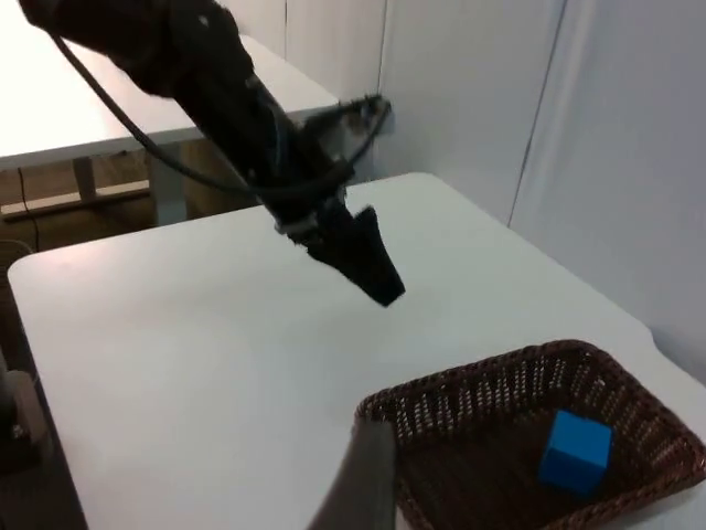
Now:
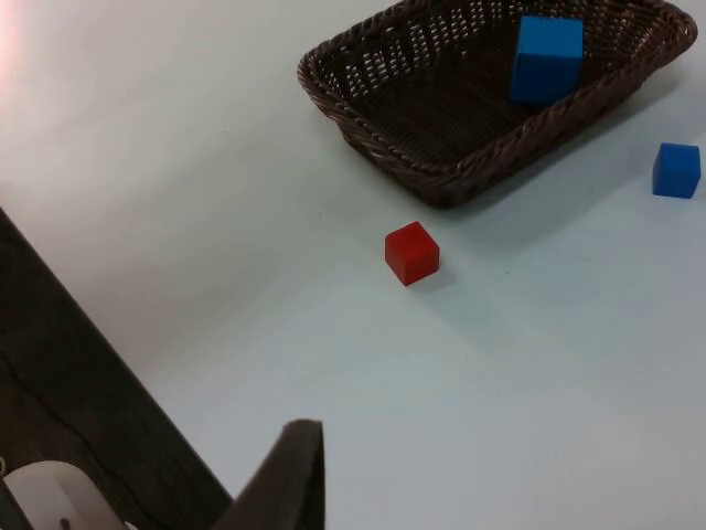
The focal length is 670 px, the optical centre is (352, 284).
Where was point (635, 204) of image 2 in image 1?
out of view
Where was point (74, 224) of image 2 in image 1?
[126, 503]
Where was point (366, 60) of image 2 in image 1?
[416, 409]
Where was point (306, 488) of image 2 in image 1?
on the gripper
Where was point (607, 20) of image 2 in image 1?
[634, 423]
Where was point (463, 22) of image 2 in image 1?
[507, 390]
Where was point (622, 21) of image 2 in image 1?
[648, 429]
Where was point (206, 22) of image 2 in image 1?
[288, 319]
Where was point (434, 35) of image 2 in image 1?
[478, 397]
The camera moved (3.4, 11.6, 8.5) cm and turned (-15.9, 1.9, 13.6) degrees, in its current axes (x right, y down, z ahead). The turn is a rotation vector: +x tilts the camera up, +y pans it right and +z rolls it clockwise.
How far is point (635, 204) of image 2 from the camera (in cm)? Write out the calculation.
In image 1: out of view, so can't triangulate
Depth: about 52.0 cm
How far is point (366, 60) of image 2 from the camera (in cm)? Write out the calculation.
In image 1: (416, 409)
Lens distortion: small
Without the rotation = (416, 409) rotated by (15.9, -1.9, -13.6) degrees = (398, 207)
Shift in y = 207 - 60 = 147 px
Pixels from centre = 207 - 284 = -77 px
Depth = (focal length * move down - pixels from centre * move ahead) / shift = (670 * 11.6 - (-77) * 8.5) / 147 = (7772 - (-654.5)) / 147 = 8426.5 / 147 = 57.3 cm
